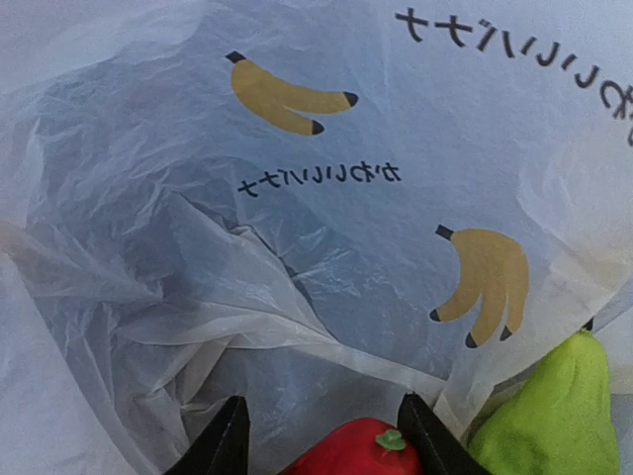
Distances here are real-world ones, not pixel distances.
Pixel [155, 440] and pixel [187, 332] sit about 69 millimeters from each other.
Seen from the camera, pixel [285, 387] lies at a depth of 159 millimeters.
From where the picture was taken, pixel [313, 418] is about 151 millimeters away.
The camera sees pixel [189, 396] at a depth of 161 millimeters.
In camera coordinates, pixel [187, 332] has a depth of 176 millimeters.
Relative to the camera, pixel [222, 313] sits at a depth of 178 millimeters.
